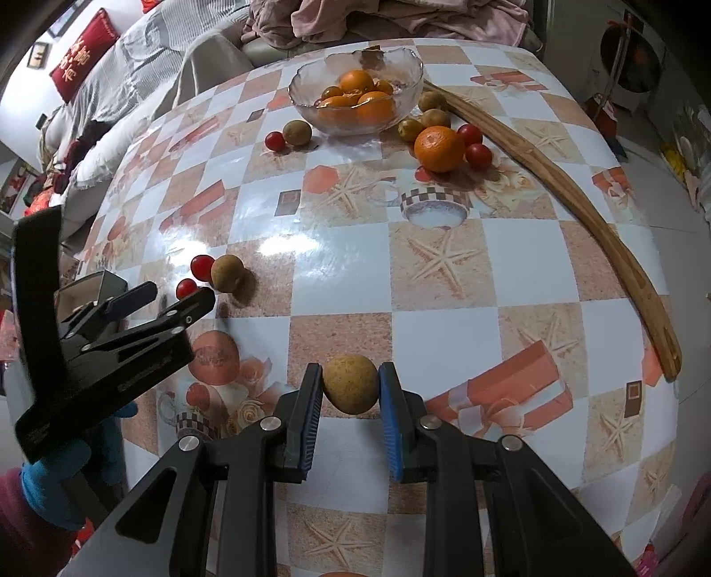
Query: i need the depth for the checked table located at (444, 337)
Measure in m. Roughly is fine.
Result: 0.15 meters.
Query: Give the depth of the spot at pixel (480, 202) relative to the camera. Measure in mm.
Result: 170 millimeters.
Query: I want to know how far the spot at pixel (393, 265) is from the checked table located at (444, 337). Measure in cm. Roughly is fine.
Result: 6 centimeters.
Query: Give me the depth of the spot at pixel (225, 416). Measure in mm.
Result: 167 millimeters.
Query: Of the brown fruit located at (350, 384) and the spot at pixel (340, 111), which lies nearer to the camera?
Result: The brown fruit located at (350, 384).
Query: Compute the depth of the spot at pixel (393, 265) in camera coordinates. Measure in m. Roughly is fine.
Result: 0.17 meters.
